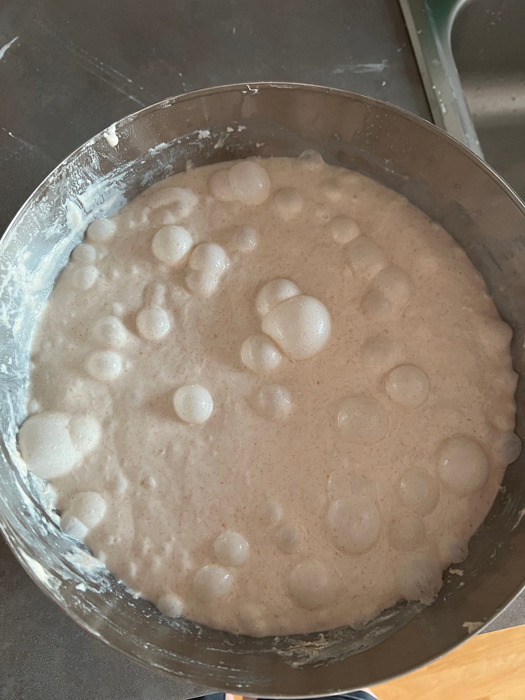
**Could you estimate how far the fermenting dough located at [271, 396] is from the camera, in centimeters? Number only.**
38.3

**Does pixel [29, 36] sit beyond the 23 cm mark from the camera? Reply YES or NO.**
YES

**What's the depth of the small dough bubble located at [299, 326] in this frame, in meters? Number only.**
0.382

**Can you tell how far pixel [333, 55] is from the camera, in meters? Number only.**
0.439

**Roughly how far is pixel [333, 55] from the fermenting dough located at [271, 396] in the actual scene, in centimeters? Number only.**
20.4

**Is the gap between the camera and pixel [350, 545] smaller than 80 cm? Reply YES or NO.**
YES

